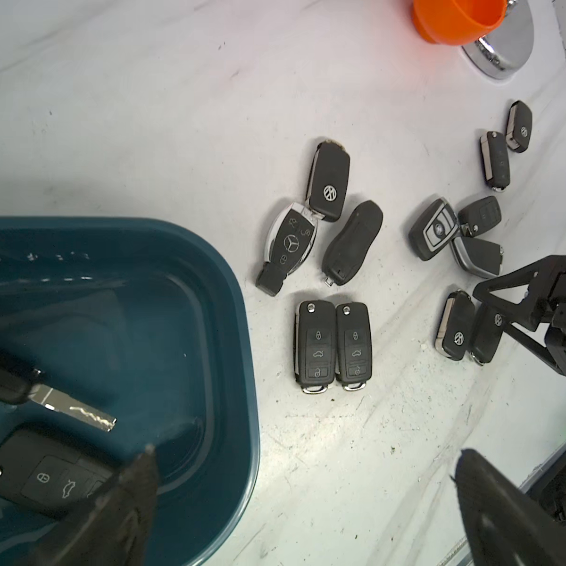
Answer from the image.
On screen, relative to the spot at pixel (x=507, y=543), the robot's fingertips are higher.
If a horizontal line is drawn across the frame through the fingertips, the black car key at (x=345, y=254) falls above it.
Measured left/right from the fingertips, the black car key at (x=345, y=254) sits 0.039 m to the right.
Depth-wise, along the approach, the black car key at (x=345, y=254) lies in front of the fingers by 0.184 m.
